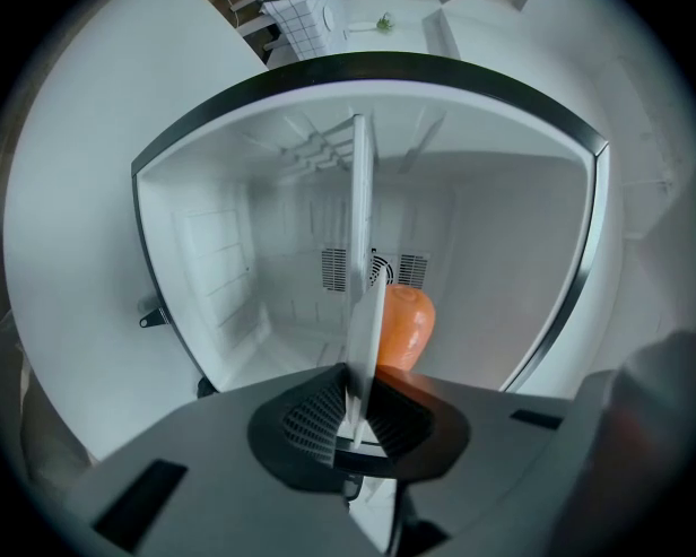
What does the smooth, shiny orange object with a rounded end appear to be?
A carrot
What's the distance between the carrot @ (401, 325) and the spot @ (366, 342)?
2.5 cm.
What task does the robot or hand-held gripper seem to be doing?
It seems to be putting a carrot into an open compartment or taking it out.
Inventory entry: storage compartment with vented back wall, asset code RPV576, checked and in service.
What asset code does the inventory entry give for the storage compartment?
The asset code given is RPV576.
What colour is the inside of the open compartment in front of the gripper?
White or pale grey
